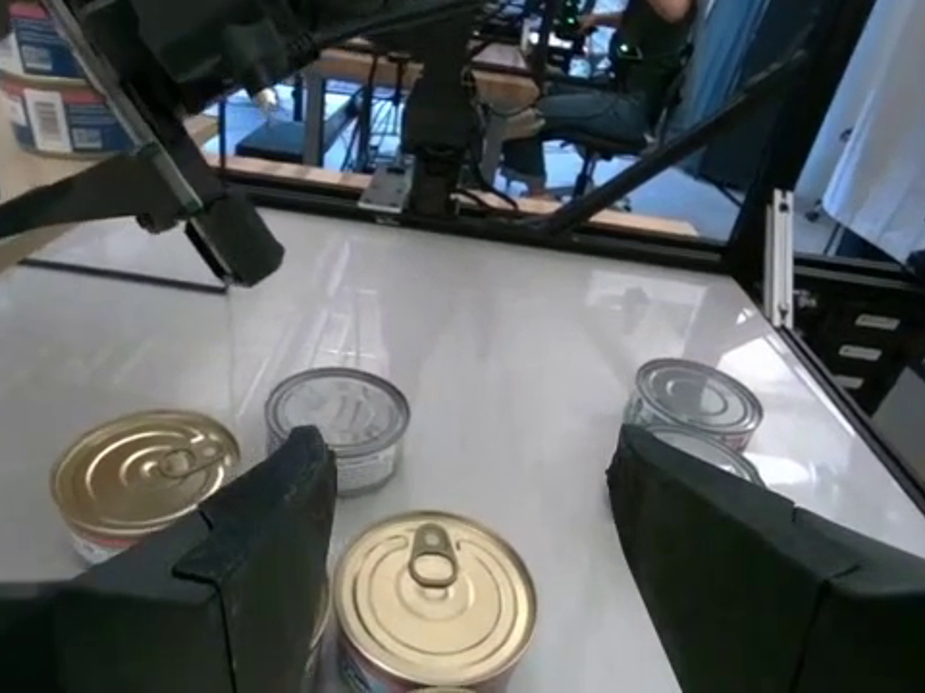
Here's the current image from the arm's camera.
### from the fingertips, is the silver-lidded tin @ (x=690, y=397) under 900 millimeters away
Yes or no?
yes

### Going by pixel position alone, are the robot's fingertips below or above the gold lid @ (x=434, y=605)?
The robot's fingertips appear above the gold lid @ (x=434, y=605) in the photo.

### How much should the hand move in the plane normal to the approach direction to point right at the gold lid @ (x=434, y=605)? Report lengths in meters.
To center the gold lid @ (x=434, y=605) on the tool axis, the gripper moves 0.002 meters left and 0.132 meters down.

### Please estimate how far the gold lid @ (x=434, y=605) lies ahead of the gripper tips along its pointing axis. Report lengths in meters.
Still 0.111 meters.

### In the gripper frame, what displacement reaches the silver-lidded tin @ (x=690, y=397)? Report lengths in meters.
Move 0.181 meters right, 0.120 meters down and 0.297 meters forward.

